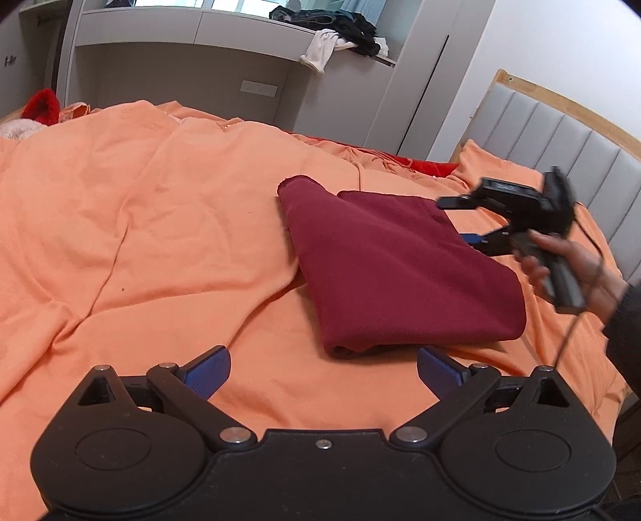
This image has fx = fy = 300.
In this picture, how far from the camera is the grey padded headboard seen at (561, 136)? About 909mm
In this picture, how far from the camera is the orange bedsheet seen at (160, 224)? About 298mm
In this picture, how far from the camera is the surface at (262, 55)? About 1607mm
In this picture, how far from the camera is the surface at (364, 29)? About 1276mm
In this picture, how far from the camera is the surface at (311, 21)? About 1194mm
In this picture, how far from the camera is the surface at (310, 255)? About 274mm
